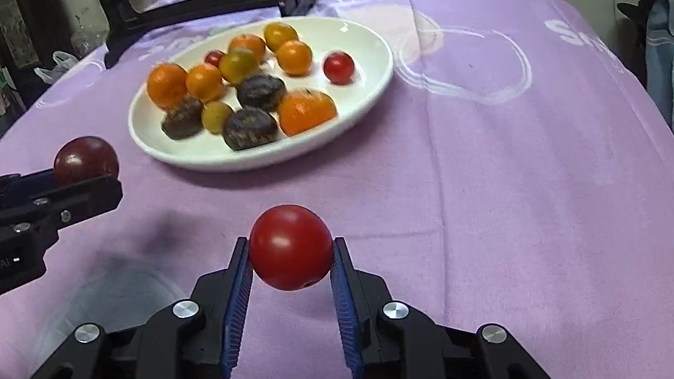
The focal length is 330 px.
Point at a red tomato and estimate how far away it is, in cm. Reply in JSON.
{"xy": [288, 242], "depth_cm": 10.5}
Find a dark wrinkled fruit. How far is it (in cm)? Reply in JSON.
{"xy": [249, 128], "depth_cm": 24.3}
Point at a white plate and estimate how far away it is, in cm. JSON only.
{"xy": [369, 43], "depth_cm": 31.2}
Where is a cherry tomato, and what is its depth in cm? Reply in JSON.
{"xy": [88, 157], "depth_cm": 14.8}
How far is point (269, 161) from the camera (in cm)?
22.4
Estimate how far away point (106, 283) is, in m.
0.20
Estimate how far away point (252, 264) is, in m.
0.11
